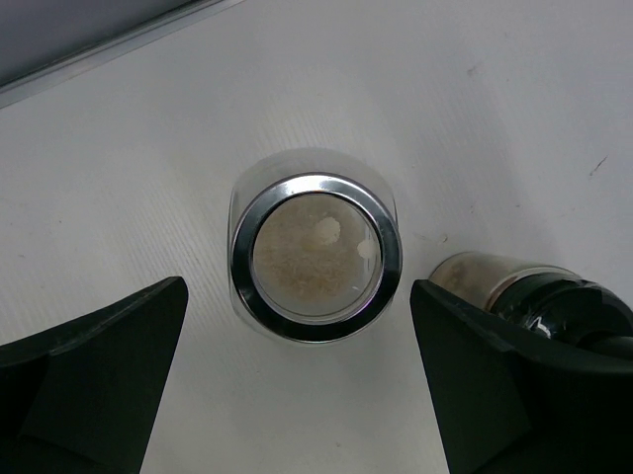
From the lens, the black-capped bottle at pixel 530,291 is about 15.9cm away.
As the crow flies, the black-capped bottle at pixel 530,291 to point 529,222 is 12.2cm.
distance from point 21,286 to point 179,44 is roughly 18.4cm
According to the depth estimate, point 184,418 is 25.5cm from the camera.
